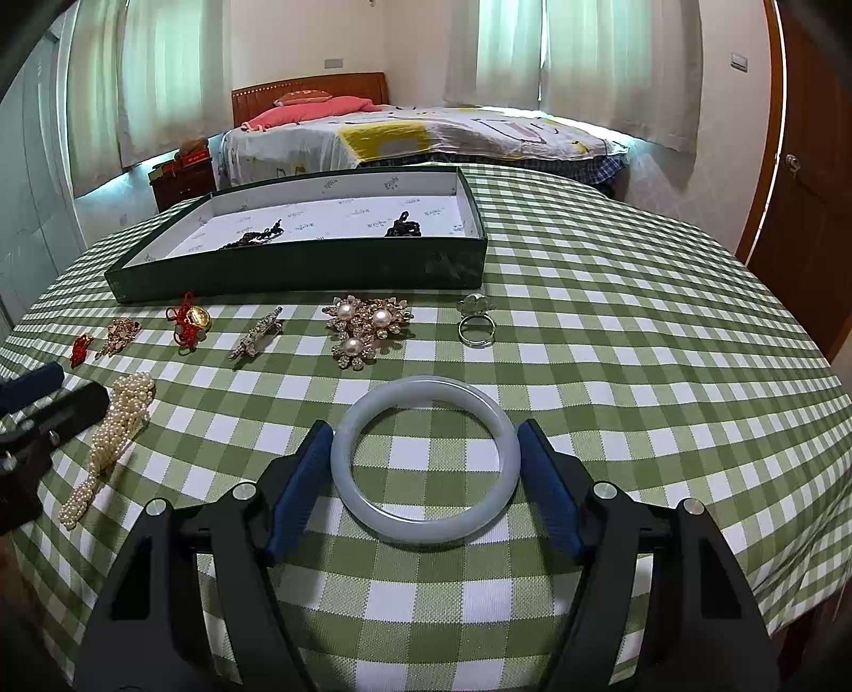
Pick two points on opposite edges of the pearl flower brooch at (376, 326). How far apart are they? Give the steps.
Actual size ≈ 4.0 cm
Opposite edges: (336, 336), (412, 319)
Size in the image = √((412 - 336)² + (336 - 319)²) = 78 px
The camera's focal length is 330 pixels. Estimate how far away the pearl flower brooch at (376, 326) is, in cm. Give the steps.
Depth = focal length × actual size / size in the image = 330 × 4.0 / 78 = 16.9 cm
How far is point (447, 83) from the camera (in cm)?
178.4
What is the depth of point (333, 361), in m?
0.159
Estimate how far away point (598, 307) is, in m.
0.195
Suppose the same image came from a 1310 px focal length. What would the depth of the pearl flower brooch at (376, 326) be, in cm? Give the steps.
Depth = focal length × actual size / size in the image = 1310 × 4.0 / 78 = 67.2 cm
